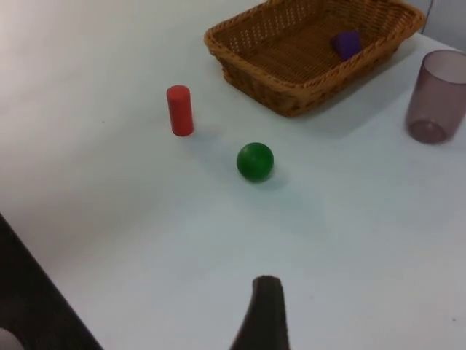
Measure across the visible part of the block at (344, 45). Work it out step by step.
Physical size ≈ 4.0 cm
Endpoints: (336, 51), (359, 36)
Apparent size = √((359 - 336)² + (51 - 36)²) = 27 px
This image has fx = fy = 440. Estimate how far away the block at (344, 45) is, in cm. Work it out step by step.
Distance from the camera = focal length × physical size / apparent size = 440 × 4.0 / 27 = 65.2 cm
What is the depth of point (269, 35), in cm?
70.8
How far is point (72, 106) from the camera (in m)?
0.620
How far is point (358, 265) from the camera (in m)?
0.451
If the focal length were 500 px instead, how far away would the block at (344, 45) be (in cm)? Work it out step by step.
Distance from the camera = focal length × physical size / apparent size = 500 × 4.0 / 27 = 74.1 cm
